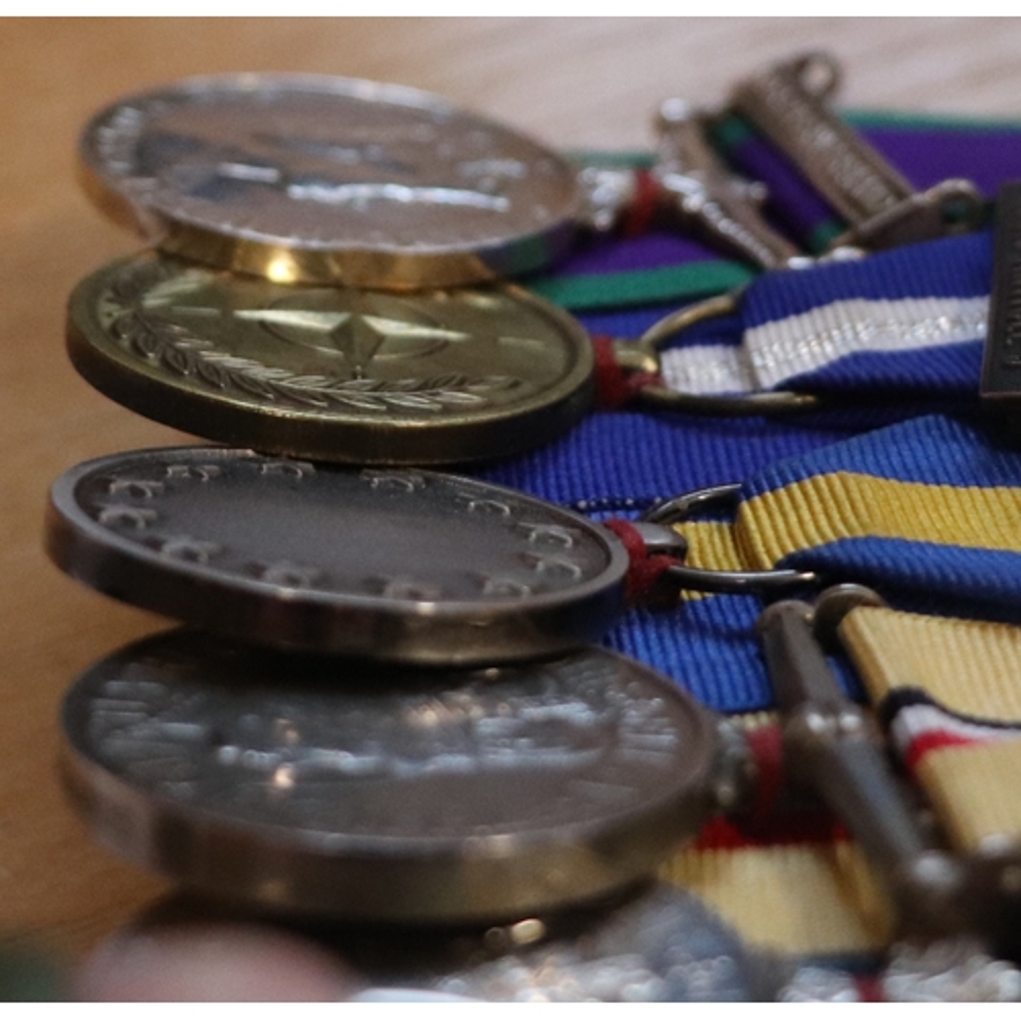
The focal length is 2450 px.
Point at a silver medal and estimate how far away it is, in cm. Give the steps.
Location: (389, 776)
Endpoints: (70, 764), (707, 795)
Span in pixels = sqrt((707 - 70)^2 + (795 - 764)^2) = 638 px
Physical span ≈ 3.3 cm
Distance from the camera = focal length * physical span / span in pixels = 2450 * 3.3 / 638 = 12.7 cm
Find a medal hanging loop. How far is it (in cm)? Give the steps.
Location: (856, 772)
Endpoints: (766, 609), (946, 932)
Span in pixels = sqrt((946 - 766)^2 + (932 - 609)^2) = 370 px
Physical span ≈ 2.0 cm
Distance from the camera = focal length * physical span / span in pixels = 2450 * 2.0 / 370 = 13.2 cm
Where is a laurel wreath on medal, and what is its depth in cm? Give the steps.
Location: (274, 378)
Endpoints: (115, 325), (482, 403)
Span in pixels = sqrt((482 - 115)^2 + (403 - 325)^2) = 375 px
Physical span ≈ 2.4 cm
Distance from the camera = focal length * physical span / span in pixels = 2450 * 2.4 / 375 = 15.7 cm
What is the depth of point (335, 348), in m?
0.165
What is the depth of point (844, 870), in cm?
13.4
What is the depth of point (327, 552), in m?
0.139
